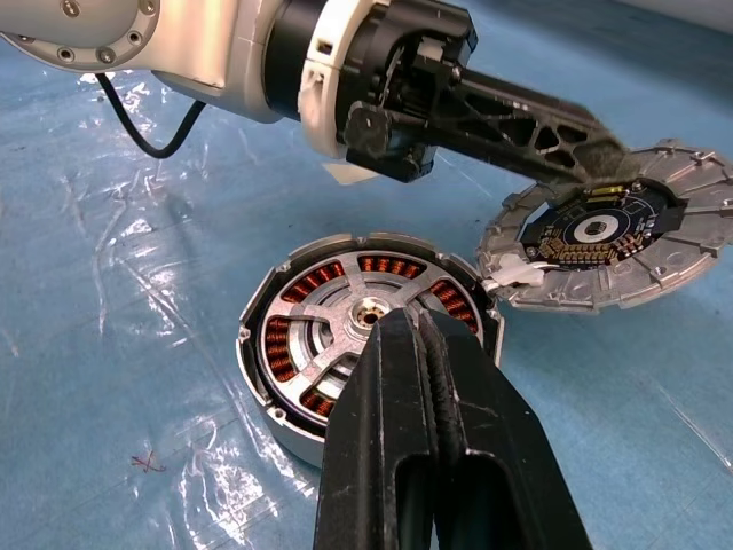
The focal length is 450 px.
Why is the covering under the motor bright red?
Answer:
It isn't red; it's blue.
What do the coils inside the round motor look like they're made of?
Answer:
Copper wire
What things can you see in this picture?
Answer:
Robot arm, black gripper, opened motor, metal cover with circuit board, blue surface
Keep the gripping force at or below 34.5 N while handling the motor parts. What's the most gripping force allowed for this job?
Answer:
The gripping force may be at most 34.5 N.
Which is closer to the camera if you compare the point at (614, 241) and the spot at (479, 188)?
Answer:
point at (614, 241)
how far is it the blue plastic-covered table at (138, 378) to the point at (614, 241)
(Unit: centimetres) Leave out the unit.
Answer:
18.7
